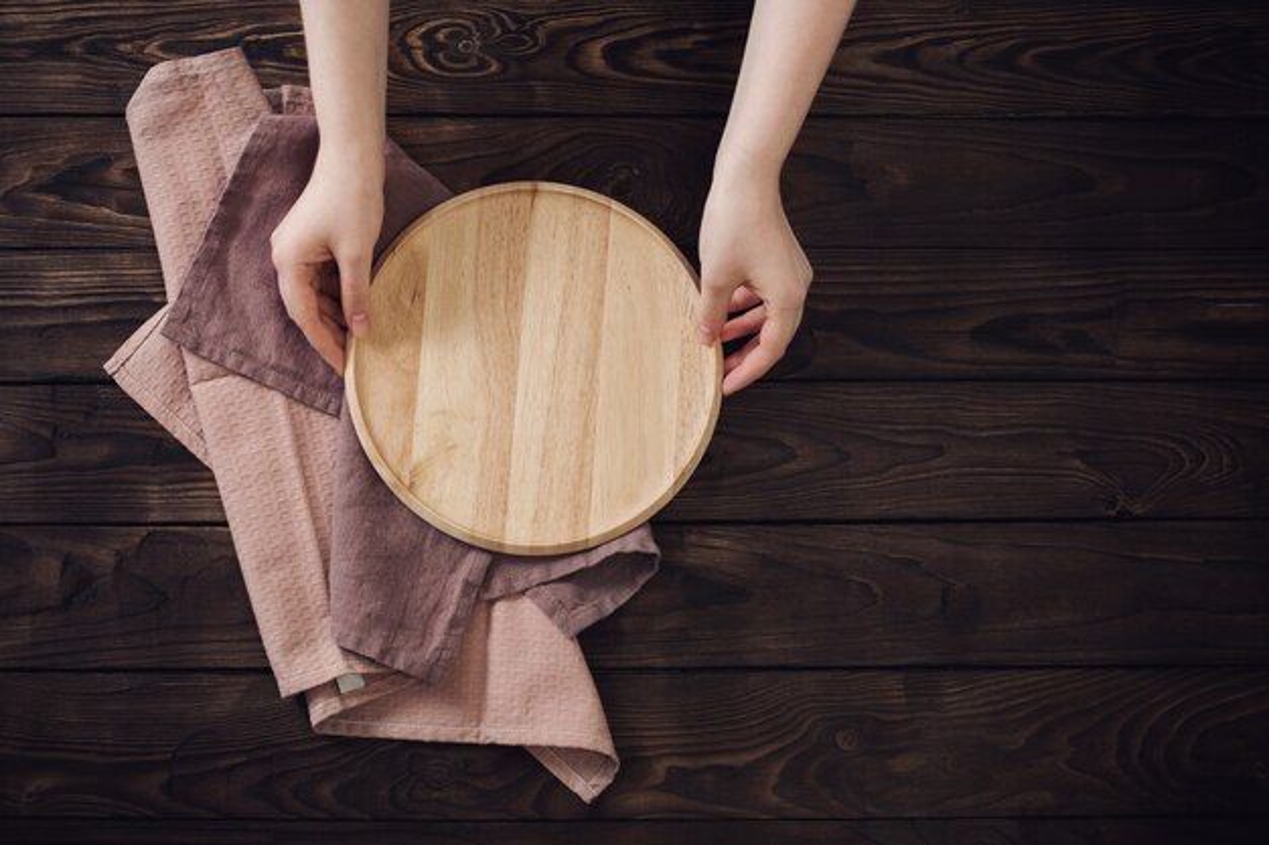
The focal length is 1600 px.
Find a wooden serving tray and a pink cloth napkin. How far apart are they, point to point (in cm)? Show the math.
Wooden serving tray: at (532, 369), depth ~ 107.6 cm
Pink cloth napkin: at (311, 461), depth ~ 112.7 cm
Difference in the image plane ~ 17.1 cm
Depth difference = 112.7 - 107.6 = 5.1 cm
Total distance = sqrt(difference in the image plane**2 + depth difference**2) = sqrt(17.1**2 + 5.1**2) = 17.8 cm
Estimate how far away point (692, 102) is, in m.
1.22
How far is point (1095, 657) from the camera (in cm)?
121.2
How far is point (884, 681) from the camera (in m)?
1.20
